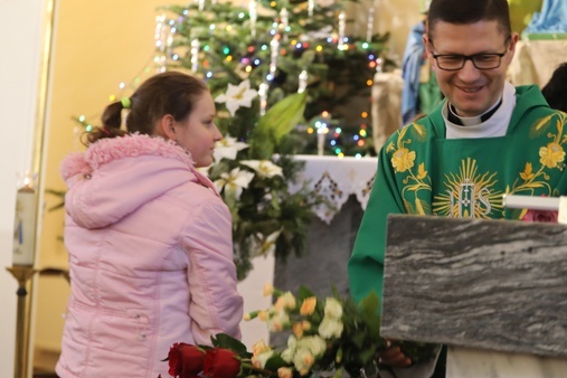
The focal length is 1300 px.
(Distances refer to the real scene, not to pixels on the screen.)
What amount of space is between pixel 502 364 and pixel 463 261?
16cm

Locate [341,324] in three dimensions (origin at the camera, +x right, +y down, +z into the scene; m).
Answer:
(0.10, 0.24, 2.26)

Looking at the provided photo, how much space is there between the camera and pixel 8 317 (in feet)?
22.7

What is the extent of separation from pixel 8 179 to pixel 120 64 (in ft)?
11.3

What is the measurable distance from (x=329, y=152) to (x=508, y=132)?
682cm

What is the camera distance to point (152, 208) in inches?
127

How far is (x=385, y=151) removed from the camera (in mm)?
2733

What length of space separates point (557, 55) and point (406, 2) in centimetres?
187

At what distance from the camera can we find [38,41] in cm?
698

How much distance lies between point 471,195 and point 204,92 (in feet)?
3.52

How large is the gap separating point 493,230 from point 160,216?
1619 millimetres

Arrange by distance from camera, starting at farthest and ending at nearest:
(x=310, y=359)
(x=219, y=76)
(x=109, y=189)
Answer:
(x=219, y=76), (x=109, y=189), (x=310, y=359)

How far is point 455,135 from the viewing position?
2646 mm

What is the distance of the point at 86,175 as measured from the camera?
3416 millimetres

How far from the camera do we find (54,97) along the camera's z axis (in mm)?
10027

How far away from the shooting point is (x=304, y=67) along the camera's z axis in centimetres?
922

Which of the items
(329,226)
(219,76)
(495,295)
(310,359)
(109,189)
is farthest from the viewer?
(219,76)

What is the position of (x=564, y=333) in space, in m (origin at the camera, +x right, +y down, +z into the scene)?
(0.36, 0.18, 1.65)

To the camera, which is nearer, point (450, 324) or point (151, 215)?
point (450, 324)

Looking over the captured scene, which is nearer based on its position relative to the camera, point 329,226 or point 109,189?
point 109,189

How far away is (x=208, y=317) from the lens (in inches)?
125

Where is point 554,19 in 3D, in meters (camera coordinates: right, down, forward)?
(1.81, -1.14, 8.64)
